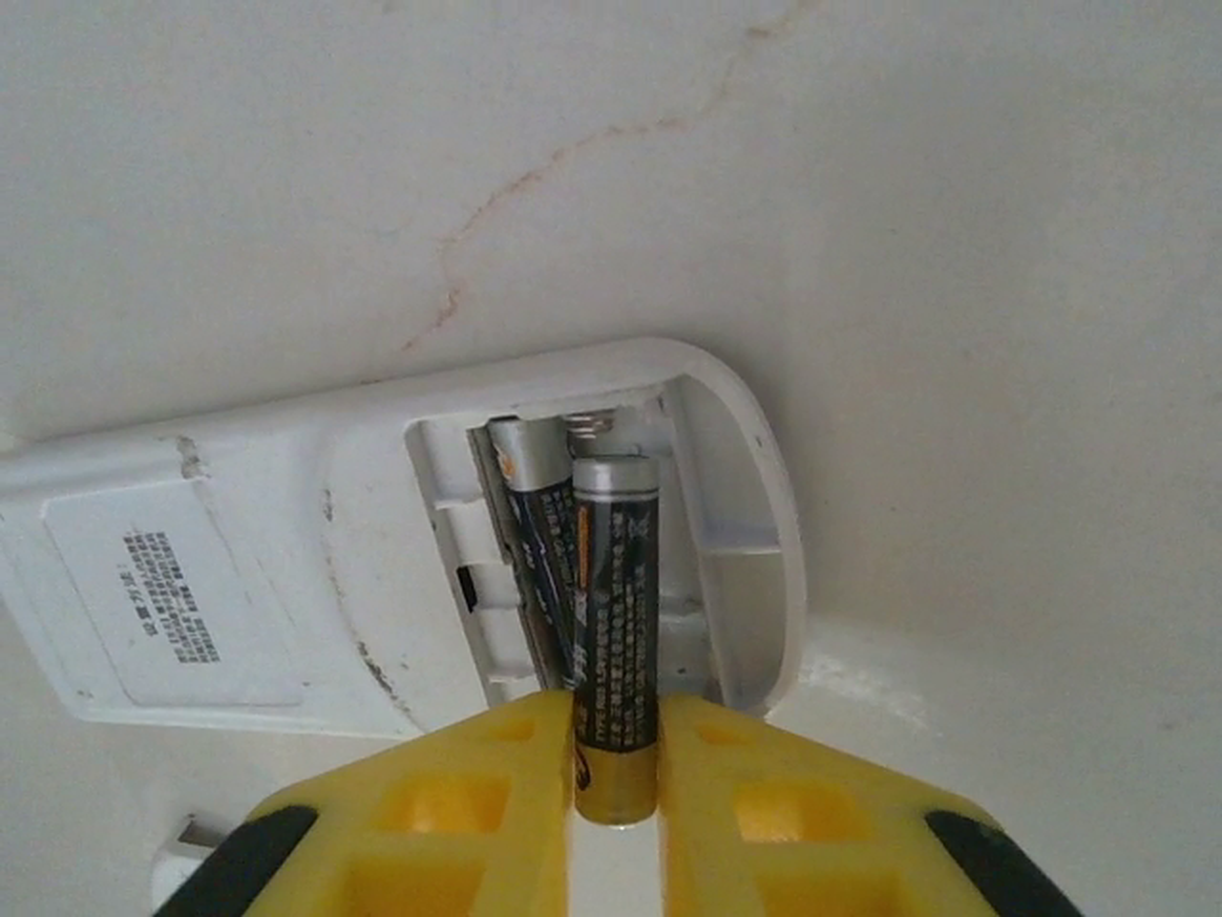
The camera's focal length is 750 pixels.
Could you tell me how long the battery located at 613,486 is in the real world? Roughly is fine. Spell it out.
four centimetres
